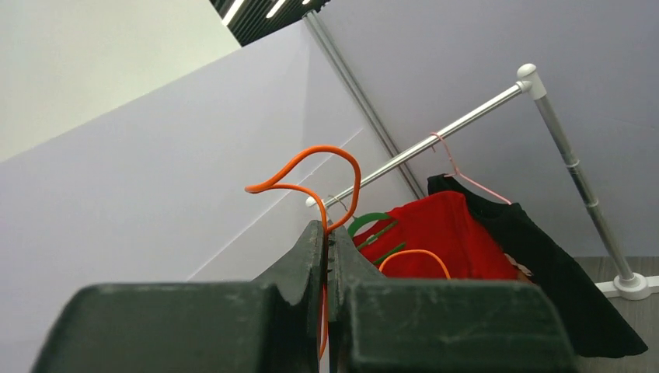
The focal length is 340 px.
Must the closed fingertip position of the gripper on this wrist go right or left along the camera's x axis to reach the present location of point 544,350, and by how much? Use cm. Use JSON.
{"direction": "right", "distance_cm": 2.2}

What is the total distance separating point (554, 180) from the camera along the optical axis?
84.3 cm

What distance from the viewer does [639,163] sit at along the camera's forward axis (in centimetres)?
71.3

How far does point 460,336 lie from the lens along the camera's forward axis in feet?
0.103

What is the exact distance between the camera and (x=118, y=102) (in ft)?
2.725

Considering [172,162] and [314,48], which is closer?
[172,162]

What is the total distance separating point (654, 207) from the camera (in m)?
0.743

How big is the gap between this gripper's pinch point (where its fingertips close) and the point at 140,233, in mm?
599

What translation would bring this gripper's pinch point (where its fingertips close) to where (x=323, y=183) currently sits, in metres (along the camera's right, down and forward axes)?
(-0.013, -0.031, 0.763)

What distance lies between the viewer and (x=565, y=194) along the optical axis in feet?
2.779

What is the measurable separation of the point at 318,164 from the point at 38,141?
634mm

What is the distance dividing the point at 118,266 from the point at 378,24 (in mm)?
818

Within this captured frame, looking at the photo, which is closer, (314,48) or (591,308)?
(591,308)

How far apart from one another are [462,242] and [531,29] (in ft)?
1.552

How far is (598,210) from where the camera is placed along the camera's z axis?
66.4 cm

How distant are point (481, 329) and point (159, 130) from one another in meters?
0.746

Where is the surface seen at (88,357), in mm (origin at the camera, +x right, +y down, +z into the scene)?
(-22, 15, 30)

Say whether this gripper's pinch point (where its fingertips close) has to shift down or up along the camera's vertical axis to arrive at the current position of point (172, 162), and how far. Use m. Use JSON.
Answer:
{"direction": "up", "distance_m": 0.072}

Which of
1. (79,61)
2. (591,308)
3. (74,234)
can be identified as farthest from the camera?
(79,61)

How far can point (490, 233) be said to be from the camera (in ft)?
2.309

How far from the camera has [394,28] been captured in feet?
2.827

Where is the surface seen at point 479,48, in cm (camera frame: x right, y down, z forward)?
(34.8, -32.4, 77.1)

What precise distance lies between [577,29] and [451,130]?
32.1cm

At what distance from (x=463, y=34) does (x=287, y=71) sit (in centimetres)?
44.2

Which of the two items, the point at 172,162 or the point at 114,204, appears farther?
the point at 172,162

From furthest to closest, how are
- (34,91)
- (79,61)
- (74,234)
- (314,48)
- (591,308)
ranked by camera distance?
(314,48)
(79,61)
(34,91)
(74,234)
(591,308)

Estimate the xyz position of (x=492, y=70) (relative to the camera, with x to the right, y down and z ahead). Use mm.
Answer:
(382, -277, 780)
